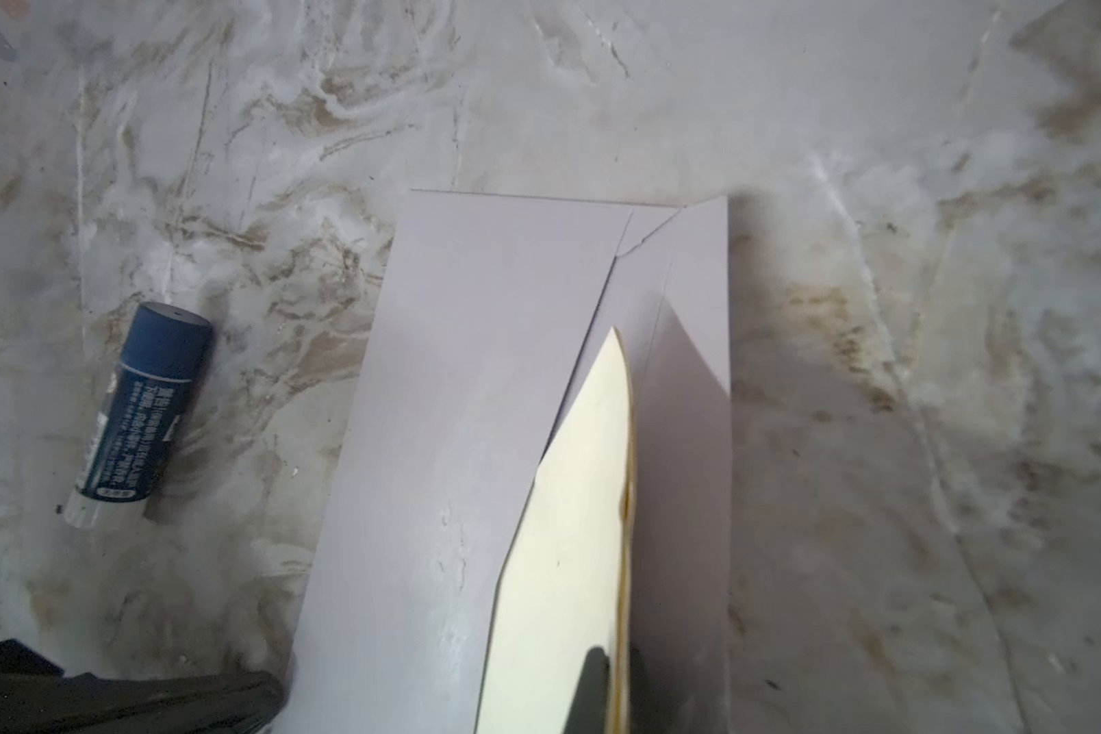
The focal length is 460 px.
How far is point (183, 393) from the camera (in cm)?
21.1
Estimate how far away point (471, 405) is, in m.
0.150
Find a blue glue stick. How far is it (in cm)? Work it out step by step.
Location: (168, 340)
Opposite edges: (99, 528), (180, 309)
Apparent size = √((180 - 99)² + (528 - 309)²) = 233 px
Physical size ≈ 10.0 cm
Distance from the camera = focal length · physical size / apparent size = 460 · 10.0 / 233 = 19.7 cm
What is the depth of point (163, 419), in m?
0.208
